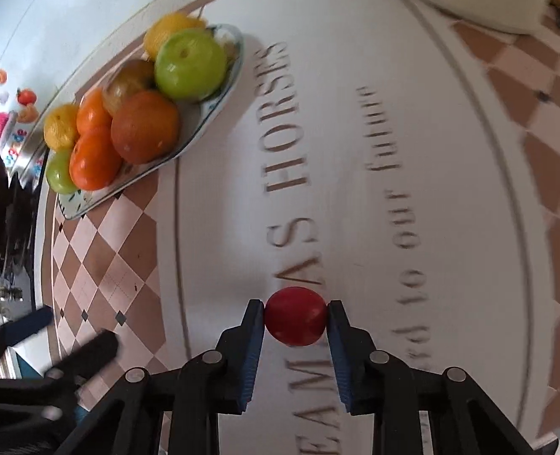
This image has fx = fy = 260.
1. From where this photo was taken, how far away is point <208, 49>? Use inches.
About 5.4 in.
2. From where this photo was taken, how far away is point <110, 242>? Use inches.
About 8.5 in.
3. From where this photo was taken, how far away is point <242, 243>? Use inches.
About 6.4 in.
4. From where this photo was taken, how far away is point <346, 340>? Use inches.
About 3.2 in.
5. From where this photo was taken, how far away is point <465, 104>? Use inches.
About 4.9 in.
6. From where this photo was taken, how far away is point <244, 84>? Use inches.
About 7.4 in.
